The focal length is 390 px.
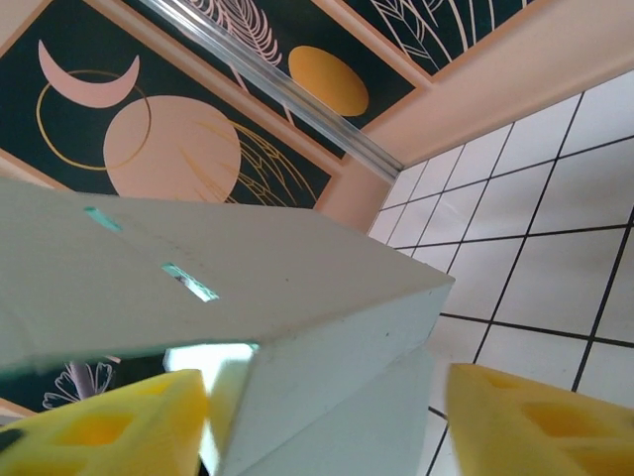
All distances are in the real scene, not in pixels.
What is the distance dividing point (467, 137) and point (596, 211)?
0.33 meters

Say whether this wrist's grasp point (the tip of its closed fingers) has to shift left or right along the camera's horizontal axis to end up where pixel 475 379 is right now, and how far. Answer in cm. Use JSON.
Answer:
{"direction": "right", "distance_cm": 3.0}

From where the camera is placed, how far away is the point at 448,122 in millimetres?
678

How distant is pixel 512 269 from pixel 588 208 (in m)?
0.09

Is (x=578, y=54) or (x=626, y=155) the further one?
(x=578, y=54)

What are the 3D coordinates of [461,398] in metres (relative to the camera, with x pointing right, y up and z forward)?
(0.031, -0.033, 0.083)

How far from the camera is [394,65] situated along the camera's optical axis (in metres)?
0.63

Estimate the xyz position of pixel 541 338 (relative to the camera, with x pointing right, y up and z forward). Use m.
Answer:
(0.188, -0.081, 0.325)

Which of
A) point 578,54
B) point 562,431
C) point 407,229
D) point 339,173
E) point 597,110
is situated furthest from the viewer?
point 339,173

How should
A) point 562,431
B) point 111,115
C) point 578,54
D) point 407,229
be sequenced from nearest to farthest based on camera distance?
point 562,431 < point 578,54 < point 407,229 < point 111,115

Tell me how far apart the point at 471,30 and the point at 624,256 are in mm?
350

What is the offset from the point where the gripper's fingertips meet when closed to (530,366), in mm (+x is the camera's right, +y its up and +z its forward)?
(174, -68, 226)

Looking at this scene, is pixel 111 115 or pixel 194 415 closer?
pixel 194 415

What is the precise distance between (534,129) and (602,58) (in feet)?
0.32

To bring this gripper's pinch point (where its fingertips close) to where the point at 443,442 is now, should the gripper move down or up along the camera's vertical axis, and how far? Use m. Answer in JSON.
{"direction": "down", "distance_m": 0.147}

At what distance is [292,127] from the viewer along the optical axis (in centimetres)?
83.6

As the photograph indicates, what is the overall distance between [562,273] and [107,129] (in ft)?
2.46

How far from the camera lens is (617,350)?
0.884 feet

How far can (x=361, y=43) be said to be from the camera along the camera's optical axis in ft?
2.03

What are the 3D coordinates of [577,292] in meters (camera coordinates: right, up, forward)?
(0.215, -0.041, 0.321)

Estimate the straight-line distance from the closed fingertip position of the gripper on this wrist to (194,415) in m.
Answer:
0.03

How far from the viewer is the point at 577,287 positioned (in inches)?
12.71

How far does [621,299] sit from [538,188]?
0.578ft

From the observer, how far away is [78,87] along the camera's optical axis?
70.6 cm

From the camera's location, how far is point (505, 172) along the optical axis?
0.50m

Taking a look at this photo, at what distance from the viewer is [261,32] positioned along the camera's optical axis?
0.72m

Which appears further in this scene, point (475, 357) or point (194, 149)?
point (194, 149)
